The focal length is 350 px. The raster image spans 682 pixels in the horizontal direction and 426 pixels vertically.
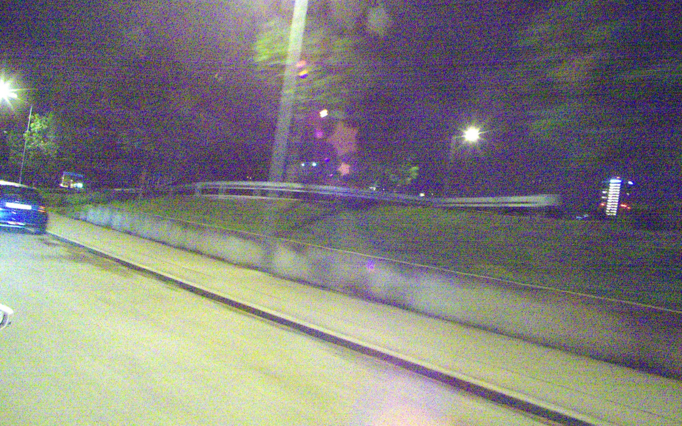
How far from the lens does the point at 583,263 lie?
6547 mm

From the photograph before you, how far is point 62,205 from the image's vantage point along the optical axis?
22.6m

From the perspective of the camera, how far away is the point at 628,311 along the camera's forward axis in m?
5.25

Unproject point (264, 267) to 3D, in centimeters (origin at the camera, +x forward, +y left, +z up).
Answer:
(918, 205, -114)

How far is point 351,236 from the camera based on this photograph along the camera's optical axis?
30.5 feet

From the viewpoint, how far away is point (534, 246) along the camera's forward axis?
756 cm

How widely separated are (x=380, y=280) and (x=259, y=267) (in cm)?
369

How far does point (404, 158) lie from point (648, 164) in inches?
1103

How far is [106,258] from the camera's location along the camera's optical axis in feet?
29.8

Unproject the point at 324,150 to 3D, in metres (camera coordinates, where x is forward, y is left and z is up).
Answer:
(23.60, 1.22, 4.68)

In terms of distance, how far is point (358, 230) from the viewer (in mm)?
9593

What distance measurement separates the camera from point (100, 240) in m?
11.4

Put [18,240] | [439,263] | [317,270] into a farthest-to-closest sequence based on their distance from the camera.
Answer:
[18,240]
[317,270]
[439,263]

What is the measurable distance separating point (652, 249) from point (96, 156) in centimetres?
2758

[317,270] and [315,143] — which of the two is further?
[315,143]

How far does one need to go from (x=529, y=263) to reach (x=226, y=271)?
22.4ft

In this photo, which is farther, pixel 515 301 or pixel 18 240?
pixel 18 240

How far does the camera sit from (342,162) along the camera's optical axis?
42.0 meters

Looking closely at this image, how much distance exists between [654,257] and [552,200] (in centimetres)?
339

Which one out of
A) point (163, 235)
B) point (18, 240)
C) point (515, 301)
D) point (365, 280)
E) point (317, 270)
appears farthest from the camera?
point (163, 235)

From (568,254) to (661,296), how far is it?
1719 millimetres

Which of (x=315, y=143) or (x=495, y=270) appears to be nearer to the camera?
(x=495, y=270)

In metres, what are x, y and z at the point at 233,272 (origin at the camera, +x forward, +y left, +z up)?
(8.75, 2.72, -1.21)
